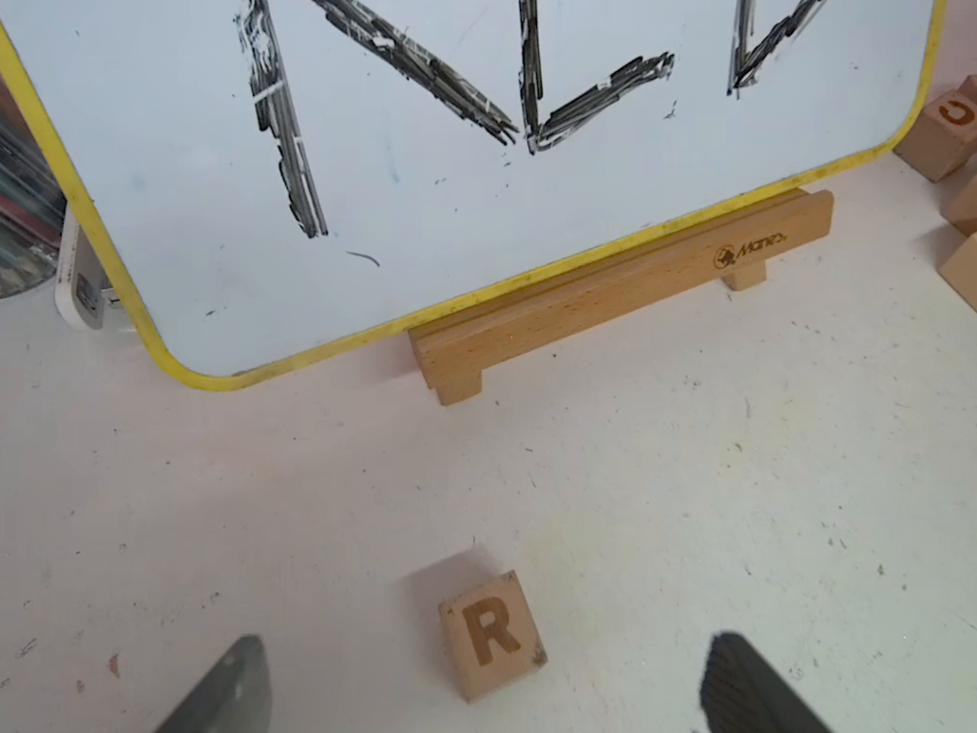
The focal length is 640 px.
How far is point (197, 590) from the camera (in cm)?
24.6
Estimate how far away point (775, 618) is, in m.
0.243
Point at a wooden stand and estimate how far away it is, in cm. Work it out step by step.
Location: (726, 247)
Endpoints: (421, 370), (830, 220)
Size in the image = √((830 − 421)² + (370 − 220)²) = 436 px
Physical size ≈ 18.6 cm
Depth = focal length × physical size / size in the image = 640 × 18.6 / 436 = 27.3 cm
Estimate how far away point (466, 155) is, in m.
0.227
